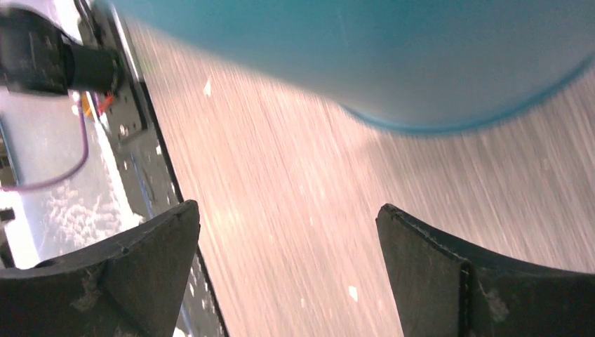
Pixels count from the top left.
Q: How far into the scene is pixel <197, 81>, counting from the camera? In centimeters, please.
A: 36.3 cm
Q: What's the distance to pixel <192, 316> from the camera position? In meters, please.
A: 0.423 m
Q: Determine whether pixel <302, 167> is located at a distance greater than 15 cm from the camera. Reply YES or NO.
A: YES
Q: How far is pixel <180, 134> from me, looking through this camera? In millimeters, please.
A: 388 mm
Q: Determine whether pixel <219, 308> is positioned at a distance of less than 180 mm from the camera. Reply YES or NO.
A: NO
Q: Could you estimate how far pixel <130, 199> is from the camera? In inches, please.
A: 17.8 in
